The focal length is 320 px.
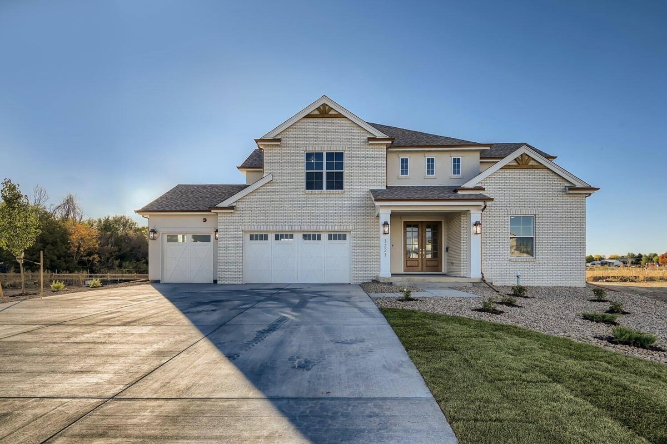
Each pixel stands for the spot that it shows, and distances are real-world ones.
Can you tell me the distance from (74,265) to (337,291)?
24.4 m

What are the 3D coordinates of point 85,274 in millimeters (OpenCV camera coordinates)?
(-13874, 2952, 17797)

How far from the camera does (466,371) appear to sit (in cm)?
411

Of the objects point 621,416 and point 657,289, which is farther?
point 657,289

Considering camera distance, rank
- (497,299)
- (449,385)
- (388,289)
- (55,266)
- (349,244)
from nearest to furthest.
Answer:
1. (449,385)
2. (497,299)
3. (388,289)
4. (349,244)
5. (55,266)

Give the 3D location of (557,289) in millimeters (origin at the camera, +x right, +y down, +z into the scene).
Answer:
(9290, 2793, 13219)

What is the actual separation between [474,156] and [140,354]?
15535mm

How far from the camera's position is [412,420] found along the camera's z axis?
3018 mm

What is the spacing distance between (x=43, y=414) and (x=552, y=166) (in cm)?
1709

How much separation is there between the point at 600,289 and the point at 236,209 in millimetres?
14481

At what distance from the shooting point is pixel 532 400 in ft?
10.9

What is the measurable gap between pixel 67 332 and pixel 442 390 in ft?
23.4

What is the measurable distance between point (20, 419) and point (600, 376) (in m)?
6.43

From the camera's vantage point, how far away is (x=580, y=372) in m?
4.12

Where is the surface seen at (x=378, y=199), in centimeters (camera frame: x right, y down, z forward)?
(190, -93, 1336)

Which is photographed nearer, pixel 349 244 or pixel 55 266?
pixel 349 244

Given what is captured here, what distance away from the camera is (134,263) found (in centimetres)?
2847

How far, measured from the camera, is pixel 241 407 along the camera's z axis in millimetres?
3320

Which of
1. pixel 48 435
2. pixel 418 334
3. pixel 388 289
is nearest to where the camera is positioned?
pixel 48 435

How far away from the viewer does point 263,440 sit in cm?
271

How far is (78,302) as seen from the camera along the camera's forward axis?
1022cm

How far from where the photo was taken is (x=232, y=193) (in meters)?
17.0

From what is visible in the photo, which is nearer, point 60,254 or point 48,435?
point 48,435
